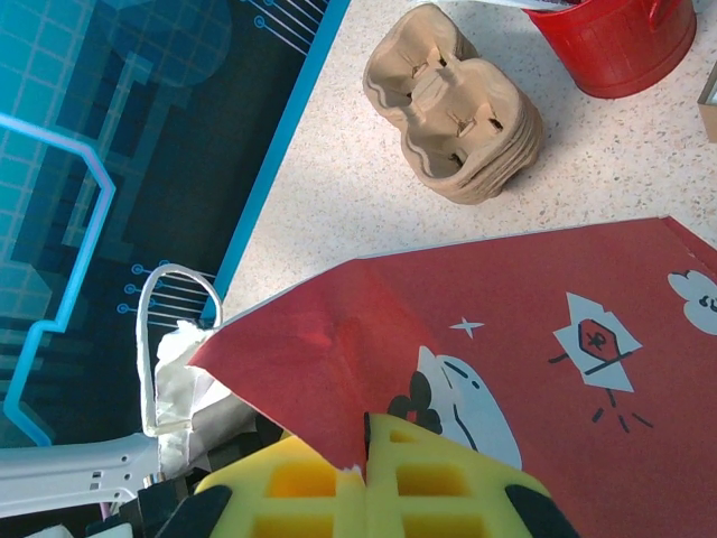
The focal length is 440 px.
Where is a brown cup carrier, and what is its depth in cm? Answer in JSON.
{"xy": [472, 129], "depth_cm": 41.0}
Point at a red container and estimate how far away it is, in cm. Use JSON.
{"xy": [618, 45], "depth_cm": 31.0}
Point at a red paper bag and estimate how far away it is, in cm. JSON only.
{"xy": [553, 352], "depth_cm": 15.2}
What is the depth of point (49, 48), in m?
0.56
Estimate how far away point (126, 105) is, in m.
0.63
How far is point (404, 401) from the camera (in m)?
0.11
